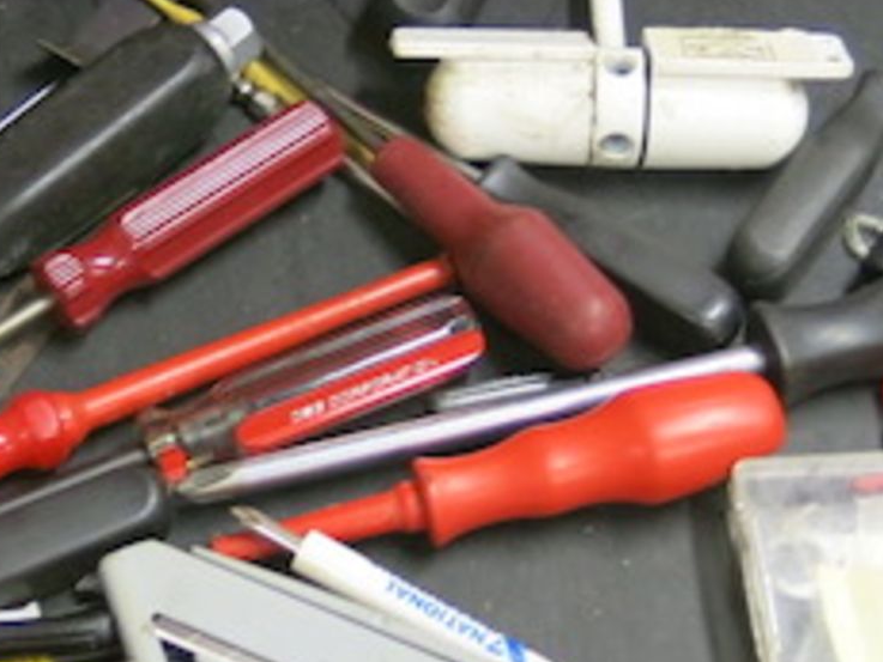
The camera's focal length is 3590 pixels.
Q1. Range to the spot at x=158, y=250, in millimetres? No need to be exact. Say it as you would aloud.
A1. eight hundred sixteen millimetres

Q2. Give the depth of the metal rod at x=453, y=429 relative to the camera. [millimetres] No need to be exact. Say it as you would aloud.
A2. seven hundred ninety-three millimetres

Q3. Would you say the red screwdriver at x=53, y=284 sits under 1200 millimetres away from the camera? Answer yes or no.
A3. yes

